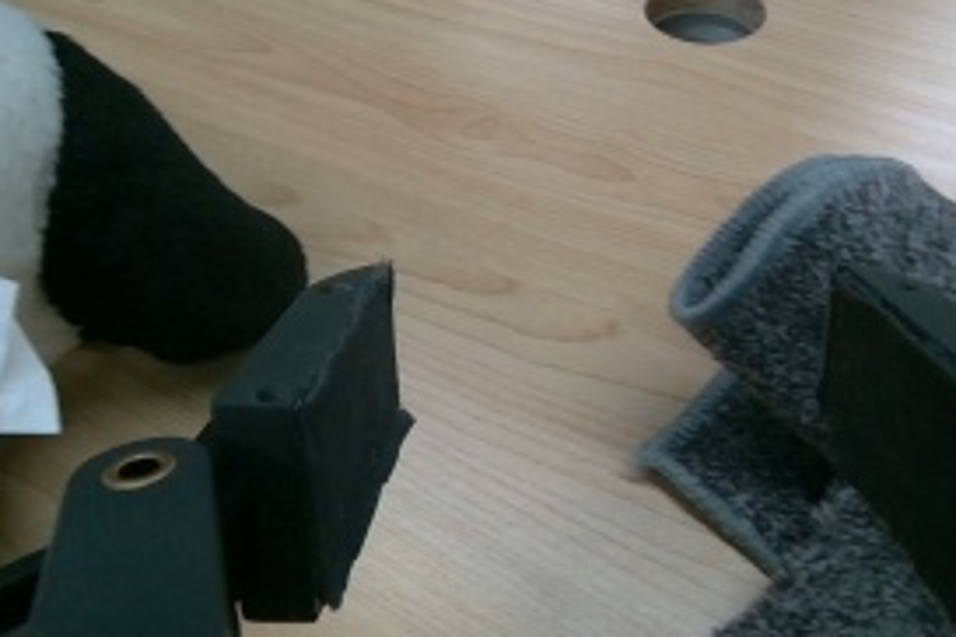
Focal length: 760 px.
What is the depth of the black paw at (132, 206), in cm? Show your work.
Real size ≈ 4.8 cm
Edges: (46, 299), (187, 148)
Size in the image = √((187 - 46)² + (299 - 148)²) = 207 px
Distance from the camera = focal length · real size / size in the image = 760 · 4.8 / 207 = 17.6 cm
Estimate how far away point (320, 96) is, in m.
0.29
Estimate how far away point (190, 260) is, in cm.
18.6
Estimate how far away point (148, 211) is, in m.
0.18
